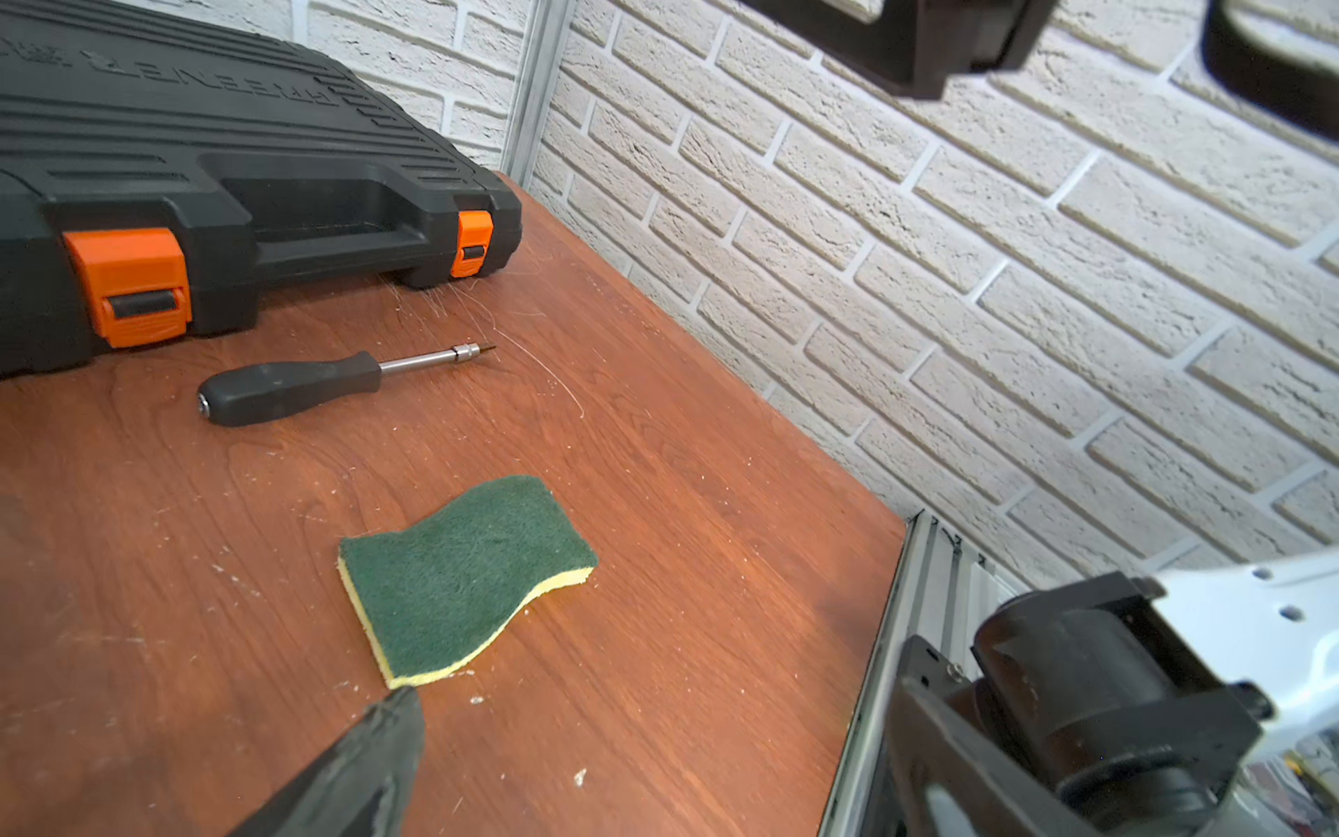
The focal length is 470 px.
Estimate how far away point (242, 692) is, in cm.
18.0
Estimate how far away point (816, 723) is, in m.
0.282
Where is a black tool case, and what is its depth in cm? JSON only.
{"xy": [202, 132], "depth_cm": 28.1}
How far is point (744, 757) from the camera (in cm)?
24.7
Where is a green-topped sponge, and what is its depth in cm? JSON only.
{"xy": [439, 582], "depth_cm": 21.8}
